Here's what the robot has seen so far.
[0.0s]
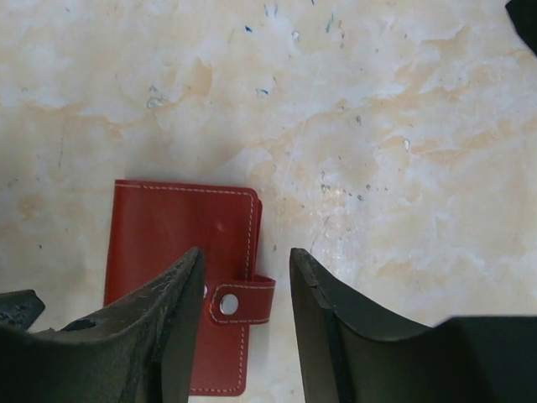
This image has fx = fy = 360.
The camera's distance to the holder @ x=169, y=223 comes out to 7 inches.
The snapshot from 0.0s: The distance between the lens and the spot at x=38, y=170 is 7 inches.
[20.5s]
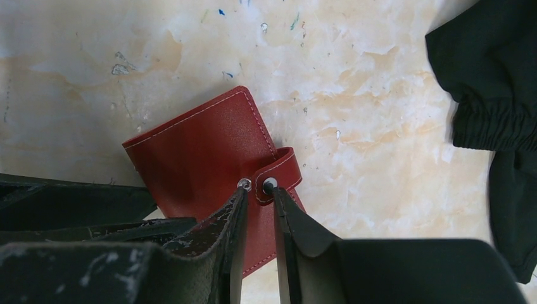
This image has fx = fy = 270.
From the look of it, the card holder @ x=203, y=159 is 6 inches from the camera.
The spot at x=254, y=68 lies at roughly 7 inches from the camera.
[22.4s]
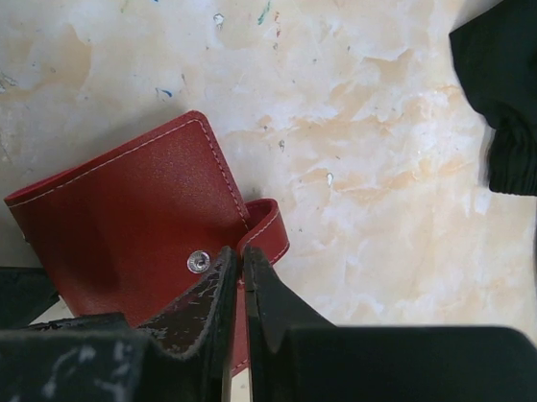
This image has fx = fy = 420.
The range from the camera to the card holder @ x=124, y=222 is 6 inches.
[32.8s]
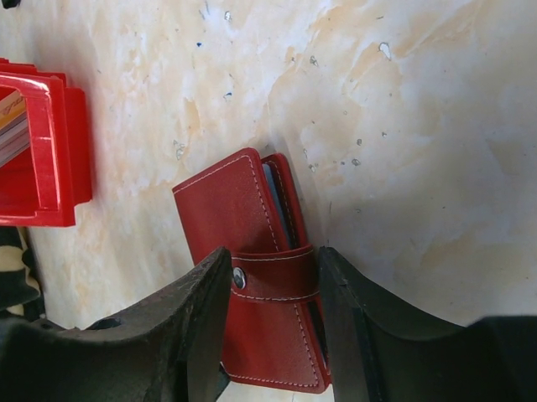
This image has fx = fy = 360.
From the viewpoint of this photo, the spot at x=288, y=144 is 6 inches away.
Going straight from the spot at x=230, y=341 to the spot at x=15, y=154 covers 12 inches.
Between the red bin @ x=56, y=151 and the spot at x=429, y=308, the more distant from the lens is the red bin @ x=56, y=151.
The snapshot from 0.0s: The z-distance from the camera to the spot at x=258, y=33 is 8 inches.
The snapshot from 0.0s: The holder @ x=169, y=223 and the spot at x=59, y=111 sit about 3 inches from each other.
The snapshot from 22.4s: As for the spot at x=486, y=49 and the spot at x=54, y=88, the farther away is the spot at x=486, y=49.
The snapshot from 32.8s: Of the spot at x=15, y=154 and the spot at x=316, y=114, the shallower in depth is the spot at x=316, y=114.
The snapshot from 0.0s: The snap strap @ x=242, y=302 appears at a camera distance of 7 inches.
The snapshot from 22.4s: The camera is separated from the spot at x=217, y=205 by 6 inches.
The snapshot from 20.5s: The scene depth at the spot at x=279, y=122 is 7 inches.
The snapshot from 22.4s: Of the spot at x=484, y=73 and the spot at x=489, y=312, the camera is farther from the spot at x=489, y=312.
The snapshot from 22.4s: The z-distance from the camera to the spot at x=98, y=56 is 6 inches.
